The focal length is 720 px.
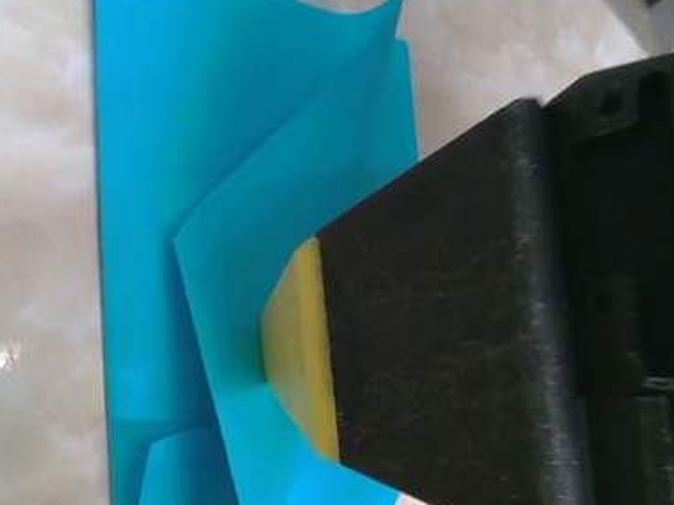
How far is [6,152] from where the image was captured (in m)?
0.120

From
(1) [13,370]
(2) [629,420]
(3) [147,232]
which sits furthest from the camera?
(3) [147,232]

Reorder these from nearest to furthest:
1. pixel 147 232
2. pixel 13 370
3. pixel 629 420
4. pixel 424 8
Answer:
pixel 629 420 < pixel 13 370 < pixel 147 232 < pixel 424 8

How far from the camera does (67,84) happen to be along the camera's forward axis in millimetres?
130

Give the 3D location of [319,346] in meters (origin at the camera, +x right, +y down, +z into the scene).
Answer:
(-0.003, 0.015, 0.110)

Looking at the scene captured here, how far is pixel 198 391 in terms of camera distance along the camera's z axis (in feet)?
0.454

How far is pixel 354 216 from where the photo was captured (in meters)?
0.107

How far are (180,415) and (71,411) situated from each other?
2.2cm

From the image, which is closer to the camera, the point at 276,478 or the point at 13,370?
the point at 13,370

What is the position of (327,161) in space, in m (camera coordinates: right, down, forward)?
(-0.003, -0.021, 0.174)

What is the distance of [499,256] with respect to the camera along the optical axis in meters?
0.091

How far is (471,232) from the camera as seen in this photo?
94 millimetres

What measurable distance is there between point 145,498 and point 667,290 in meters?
0.094

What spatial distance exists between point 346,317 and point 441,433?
2.2 centimetres

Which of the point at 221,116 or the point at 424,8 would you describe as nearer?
the point at 221,116

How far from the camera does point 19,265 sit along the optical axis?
0.118m

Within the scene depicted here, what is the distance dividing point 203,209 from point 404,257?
6.0 cm

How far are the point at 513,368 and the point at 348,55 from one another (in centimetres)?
11.8

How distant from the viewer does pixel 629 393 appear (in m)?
0.090

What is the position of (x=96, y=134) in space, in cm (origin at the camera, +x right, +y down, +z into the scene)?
(-4.5, -2.2, 13.3)

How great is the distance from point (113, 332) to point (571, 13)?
0.219 m

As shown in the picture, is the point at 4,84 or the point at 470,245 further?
the point at 4,84

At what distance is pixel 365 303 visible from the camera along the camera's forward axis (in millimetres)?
104
